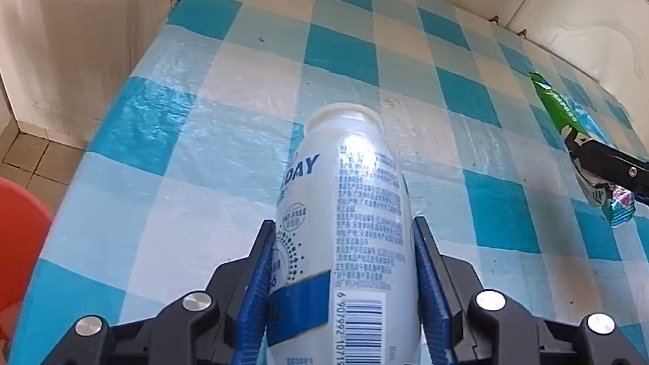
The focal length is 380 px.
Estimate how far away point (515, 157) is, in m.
0.270
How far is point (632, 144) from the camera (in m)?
0.409
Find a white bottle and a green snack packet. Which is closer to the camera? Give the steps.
White bottle: at (344, 283), depth: about 8.2 cm
Green snack packet: at (615, 203), depth: about 18.1 cm
Depths: 8.2 < 18.1
Closer to the camera: white bottle
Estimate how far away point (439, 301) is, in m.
0.078
